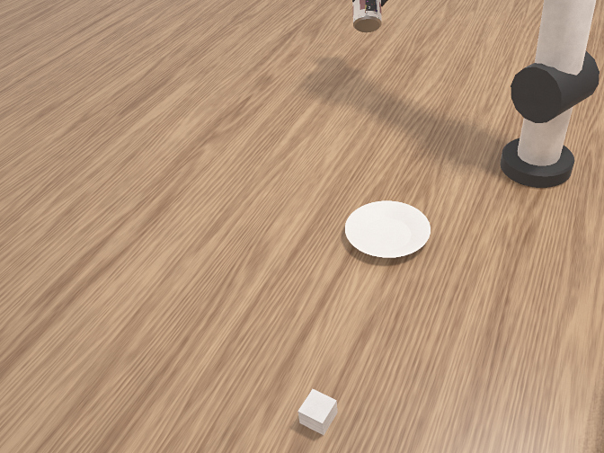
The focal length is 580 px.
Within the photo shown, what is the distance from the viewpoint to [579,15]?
92.2cm

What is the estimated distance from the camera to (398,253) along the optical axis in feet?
3.27

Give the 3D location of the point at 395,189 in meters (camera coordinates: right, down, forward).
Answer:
(0.187, -0.075, 1.151)

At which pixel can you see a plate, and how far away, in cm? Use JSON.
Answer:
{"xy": [387, 229], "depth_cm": 105.7}

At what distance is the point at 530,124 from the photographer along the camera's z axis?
107.6 cm

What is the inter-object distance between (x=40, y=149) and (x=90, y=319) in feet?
1.93

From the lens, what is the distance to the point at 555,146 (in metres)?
1.08

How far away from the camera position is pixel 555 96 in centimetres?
98.5

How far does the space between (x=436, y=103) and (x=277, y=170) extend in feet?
1.46

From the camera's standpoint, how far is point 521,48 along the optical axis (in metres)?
1.57

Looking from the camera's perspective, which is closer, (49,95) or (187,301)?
(187,301)

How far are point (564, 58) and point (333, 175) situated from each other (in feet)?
1.57

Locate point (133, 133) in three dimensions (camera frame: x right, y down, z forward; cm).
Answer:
(-40.2, -22.2, 138.8)

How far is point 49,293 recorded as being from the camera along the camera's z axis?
39.76 inches

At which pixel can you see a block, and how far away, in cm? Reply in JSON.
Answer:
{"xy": [317, 412], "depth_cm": 76.2}

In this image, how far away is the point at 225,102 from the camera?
146.5 cm

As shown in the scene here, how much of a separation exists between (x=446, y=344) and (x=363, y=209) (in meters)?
0.32
